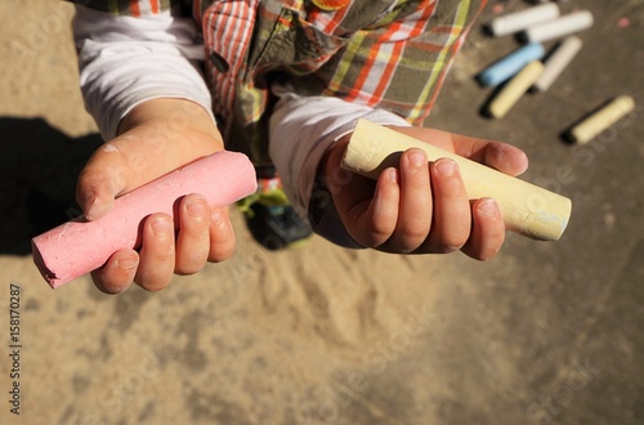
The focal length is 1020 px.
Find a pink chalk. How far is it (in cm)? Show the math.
Position in the image: (129, 214)
Endpoints: (39, 265), (247, 160)
Span in pixels = sqrt((247 - 39)**2 + (265 - 160)**2) = 233 px
Physical span ~ 10.2 cm
Depth = focal length * physical span / span in pixels = 1020 * 10.2 / 233 = 44.7 cm
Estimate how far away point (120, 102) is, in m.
0.530
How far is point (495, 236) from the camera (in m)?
0.463
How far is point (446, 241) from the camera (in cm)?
45.9
